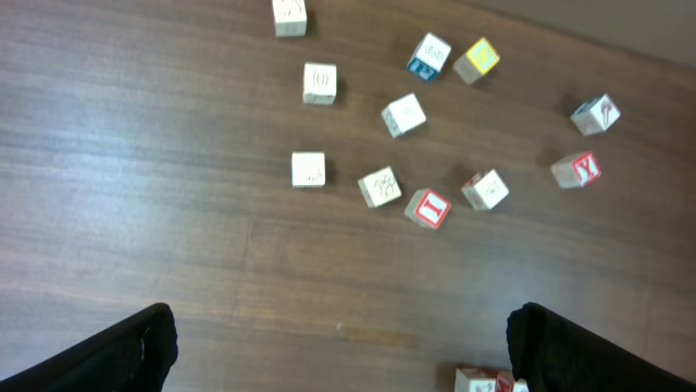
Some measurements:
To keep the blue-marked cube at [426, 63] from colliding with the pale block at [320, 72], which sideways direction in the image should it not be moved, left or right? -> Left.
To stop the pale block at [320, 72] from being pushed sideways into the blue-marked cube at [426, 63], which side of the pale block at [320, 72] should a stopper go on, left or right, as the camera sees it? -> Right.
